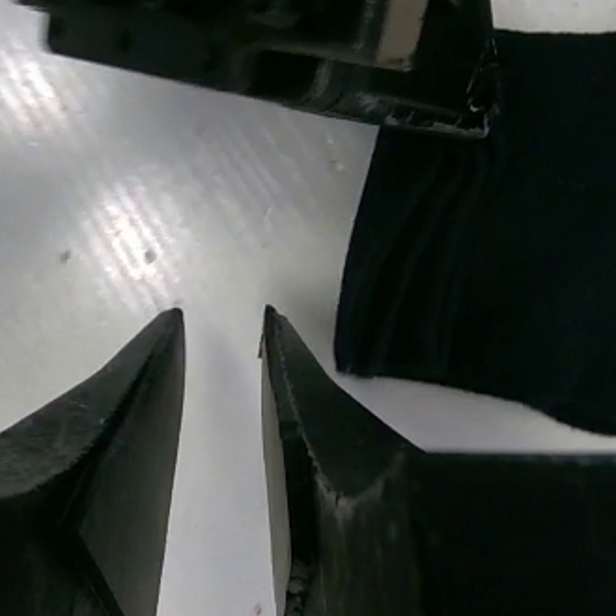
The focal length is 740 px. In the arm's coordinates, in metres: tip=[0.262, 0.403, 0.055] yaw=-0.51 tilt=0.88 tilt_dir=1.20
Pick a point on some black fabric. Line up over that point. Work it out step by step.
Black fabric: pixel (611, 264)
Going straight down, the gripper lands at: (255, 310)
Offset right in the picture ≈ 0.087 m
Offset up in the picture ≈ 0.013 m
Picture right, in the arm's axes = (cos(yaw), sin(yaw)) = (cos(-0.51), sin(-0.51)) = (0.873, -0.488)
Picture up, in the arm's axes = (-sin(yaw), cos(yaw)) = (0.488, 0.873)
Move = offset right × picture right + offset up × picture up = 0.087 × (0.873, -0.488) + 0.013 × (0.488, 0.873) = (0.082, -0.031) m
Goal = tip + move = (0.262, 0.403) + (0.082, -0.031) = (0.344, 0.372) m
Distance to move = √(0.082² + (-0.031)²) = 0.088 m
Lined up already (within 0.02 m)? 0.088 ≥ 0.02, so no
